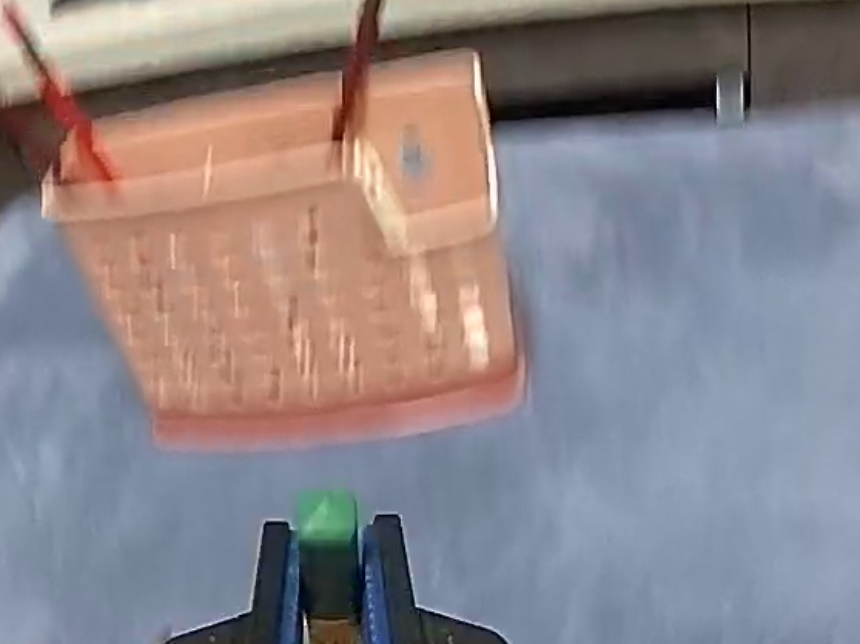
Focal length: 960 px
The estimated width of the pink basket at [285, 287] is 17.7 centimetres.
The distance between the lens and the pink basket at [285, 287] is 39.7 centimetres.
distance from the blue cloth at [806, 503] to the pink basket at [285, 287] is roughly 23.6 centimetres
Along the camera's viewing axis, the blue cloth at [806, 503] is 35.3 centimetres out.
